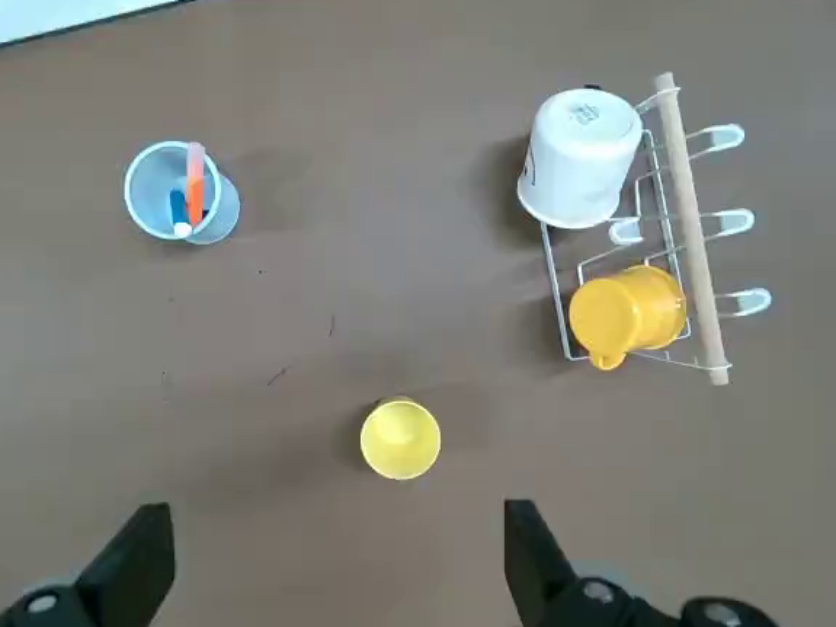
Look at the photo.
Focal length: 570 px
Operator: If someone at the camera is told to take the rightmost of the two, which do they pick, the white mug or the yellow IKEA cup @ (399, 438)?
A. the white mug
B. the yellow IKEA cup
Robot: A.
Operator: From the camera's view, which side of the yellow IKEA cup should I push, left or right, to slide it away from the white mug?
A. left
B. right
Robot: B.
